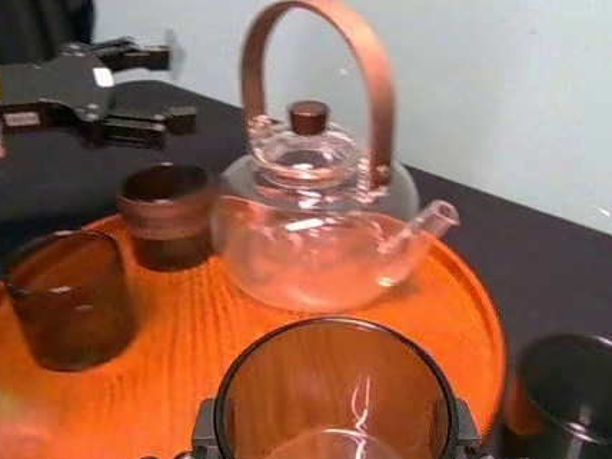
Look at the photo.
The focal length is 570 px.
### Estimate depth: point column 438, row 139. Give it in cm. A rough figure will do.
55 cm

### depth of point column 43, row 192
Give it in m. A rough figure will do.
0.56 m

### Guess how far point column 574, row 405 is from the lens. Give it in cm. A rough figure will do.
28 cm

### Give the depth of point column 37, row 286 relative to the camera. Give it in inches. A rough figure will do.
14 in

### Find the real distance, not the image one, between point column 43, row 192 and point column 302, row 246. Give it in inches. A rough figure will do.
13 in

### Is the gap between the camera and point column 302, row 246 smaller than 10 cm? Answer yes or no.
no

